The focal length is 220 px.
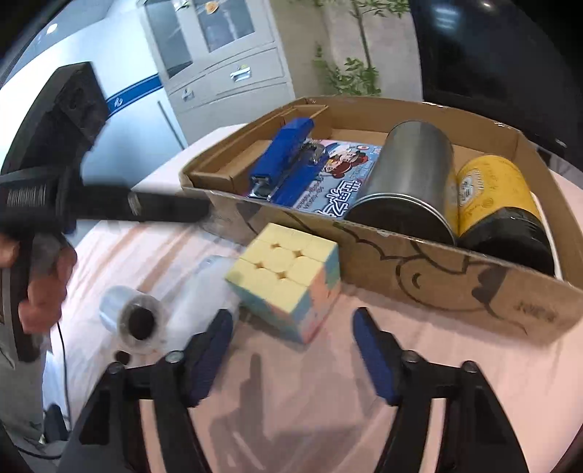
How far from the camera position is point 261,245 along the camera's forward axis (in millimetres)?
161

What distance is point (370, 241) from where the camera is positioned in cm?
13.6

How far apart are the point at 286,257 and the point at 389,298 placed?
0.304ft

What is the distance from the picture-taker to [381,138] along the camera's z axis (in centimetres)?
36.7

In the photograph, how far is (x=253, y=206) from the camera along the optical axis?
179 millimetres

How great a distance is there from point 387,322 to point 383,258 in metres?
0.055

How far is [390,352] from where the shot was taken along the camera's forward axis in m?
0.080

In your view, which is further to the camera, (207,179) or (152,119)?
(152,119)

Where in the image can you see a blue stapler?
(286, 164)

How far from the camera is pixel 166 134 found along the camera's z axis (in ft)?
4.746

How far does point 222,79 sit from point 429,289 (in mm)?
1164

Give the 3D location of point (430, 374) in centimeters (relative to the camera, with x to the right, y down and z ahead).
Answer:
(5.3, 4.8, 6.4)

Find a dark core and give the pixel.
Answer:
(135, 320)

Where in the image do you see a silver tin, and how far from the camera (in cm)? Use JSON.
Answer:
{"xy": [408, 175], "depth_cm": 13.7}

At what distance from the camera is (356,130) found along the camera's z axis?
40.8cm

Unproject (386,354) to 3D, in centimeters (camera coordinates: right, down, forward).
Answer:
(3.8, 4.3, 7.8)

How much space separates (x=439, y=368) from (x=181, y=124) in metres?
1.614

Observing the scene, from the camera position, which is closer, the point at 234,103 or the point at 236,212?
the point at 236,212

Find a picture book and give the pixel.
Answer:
(335, 178)

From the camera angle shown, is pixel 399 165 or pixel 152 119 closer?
pixel 399 165

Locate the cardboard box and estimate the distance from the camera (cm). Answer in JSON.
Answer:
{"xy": [437, 269], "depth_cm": 12.1}

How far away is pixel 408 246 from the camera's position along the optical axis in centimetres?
12.2

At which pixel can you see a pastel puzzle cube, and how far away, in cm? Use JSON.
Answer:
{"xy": [288, 282], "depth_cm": 13.6}
